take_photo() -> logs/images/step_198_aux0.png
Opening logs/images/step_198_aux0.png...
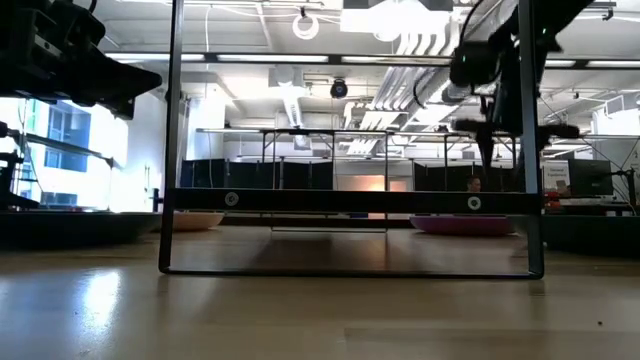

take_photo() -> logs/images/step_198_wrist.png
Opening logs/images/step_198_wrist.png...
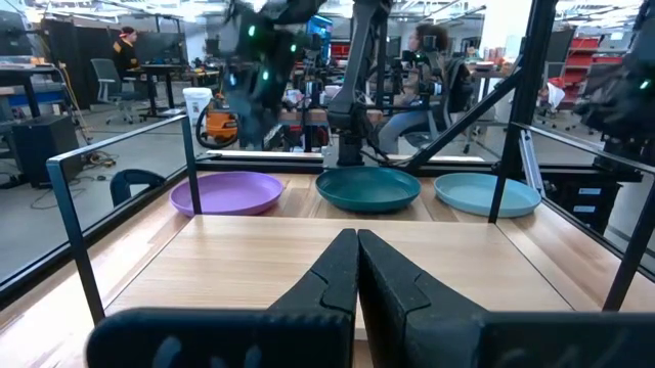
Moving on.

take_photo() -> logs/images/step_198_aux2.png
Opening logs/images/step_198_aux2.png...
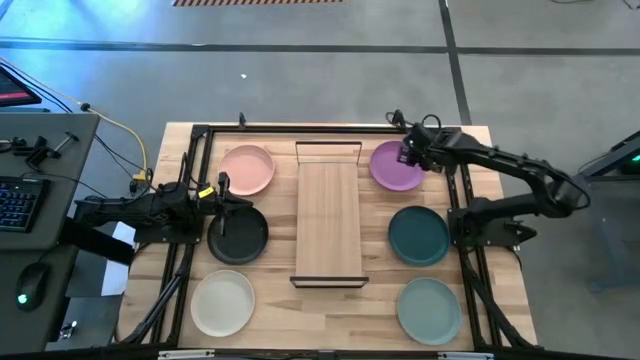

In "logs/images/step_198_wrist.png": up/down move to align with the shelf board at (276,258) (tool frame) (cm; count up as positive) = -18.1
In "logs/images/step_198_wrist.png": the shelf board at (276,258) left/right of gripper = left
